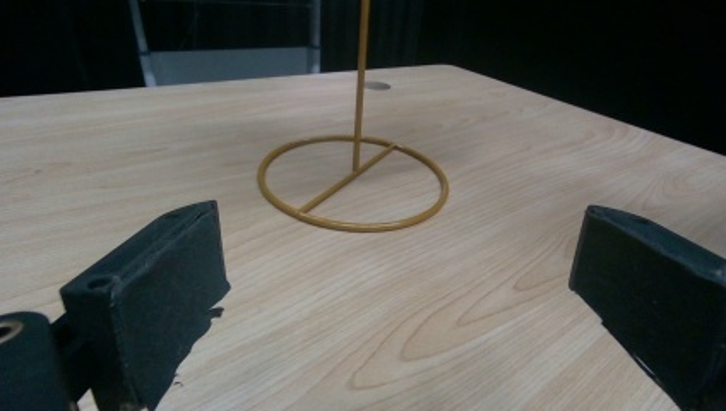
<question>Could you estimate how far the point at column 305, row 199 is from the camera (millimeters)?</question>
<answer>Roughly 281 millimeters</answer>
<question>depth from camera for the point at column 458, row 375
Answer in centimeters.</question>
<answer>Roughly 16.8 centimeters</answer>
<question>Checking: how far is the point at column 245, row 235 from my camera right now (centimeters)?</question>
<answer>Roughly 23.9 centimeters</answer>
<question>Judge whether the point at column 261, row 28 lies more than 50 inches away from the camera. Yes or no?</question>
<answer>Yes</answer>
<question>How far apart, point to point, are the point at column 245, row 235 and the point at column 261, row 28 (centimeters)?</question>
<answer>Roughly 174.0 centimeters</answer>
